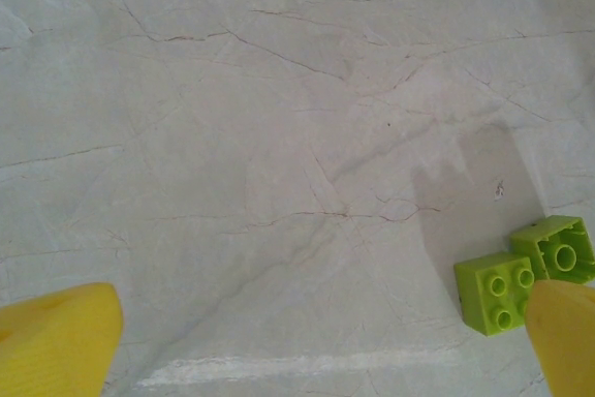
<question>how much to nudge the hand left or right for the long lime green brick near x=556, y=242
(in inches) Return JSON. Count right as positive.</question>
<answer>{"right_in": 4.8}</answer>
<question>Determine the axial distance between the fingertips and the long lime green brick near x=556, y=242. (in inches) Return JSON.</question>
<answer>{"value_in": 3.8}</answer>
